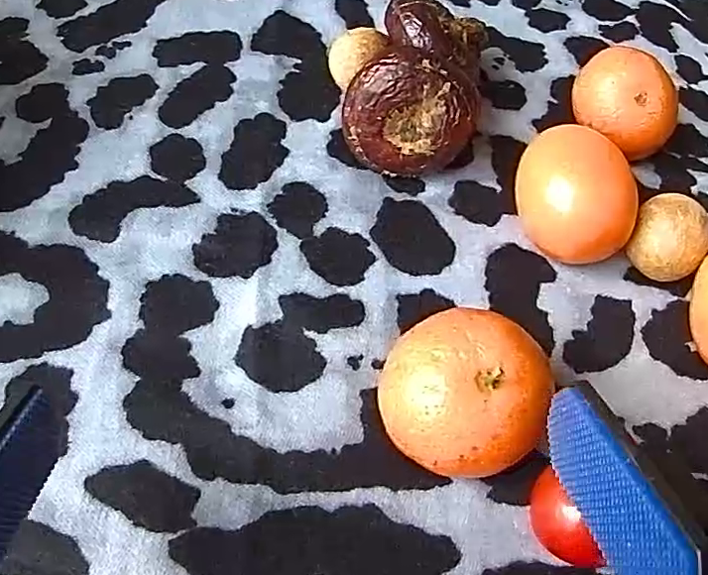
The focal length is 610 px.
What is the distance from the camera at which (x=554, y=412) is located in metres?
0.116

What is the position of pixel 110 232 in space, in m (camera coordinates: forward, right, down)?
(0.167, -0.071, -0.015)

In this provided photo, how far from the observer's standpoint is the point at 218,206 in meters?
0.176

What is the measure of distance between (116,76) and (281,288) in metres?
0.108

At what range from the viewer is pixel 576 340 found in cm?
16.3

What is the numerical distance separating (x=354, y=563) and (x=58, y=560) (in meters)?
0.066

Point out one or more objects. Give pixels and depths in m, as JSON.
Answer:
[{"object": "leopard-print cover", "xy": [148, 284], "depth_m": 0.161}]

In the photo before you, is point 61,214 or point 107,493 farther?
point 61,214

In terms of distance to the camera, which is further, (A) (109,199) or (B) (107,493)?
(A) (109,199)

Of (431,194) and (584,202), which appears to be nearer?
(584,202)

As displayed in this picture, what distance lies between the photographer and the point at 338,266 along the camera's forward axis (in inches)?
6.66

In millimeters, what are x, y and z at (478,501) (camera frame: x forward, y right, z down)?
(138, 30, 51)

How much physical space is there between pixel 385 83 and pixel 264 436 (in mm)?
101

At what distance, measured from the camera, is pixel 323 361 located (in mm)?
154

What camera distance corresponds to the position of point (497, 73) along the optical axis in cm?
22.0

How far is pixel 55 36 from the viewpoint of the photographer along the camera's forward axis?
0.212m

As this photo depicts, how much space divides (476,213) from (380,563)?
106 millimetres

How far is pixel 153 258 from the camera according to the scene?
6.49 inches
